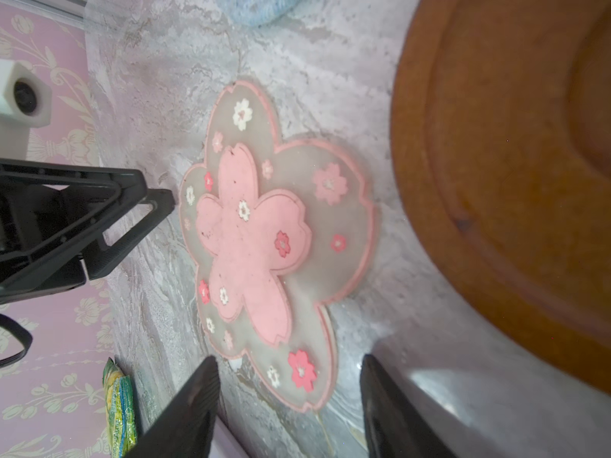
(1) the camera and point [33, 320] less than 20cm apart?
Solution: No.
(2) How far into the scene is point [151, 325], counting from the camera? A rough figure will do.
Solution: About 28cm.
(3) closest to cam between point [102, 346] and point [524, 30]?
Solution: Point [524, 30].
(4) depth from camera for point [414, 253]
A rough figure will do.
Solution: About 8cm.
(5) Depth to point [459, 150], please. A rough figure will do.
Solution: About 6cm.
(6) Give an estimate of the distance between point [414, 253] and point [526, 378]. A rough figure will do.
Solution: About 4cm.
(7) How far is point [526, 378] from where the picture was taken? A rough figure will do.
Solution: About 7cm.
